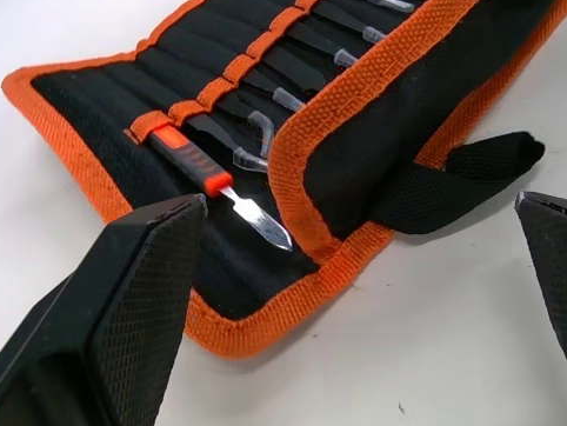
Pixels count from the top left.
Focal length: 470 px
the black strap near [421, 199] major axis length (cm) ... 5.3
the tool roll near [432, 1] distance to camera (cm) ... 12.3
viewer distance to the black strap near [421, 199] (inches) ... 5.2
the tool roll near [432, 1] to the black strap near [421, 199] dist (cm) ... 5.4
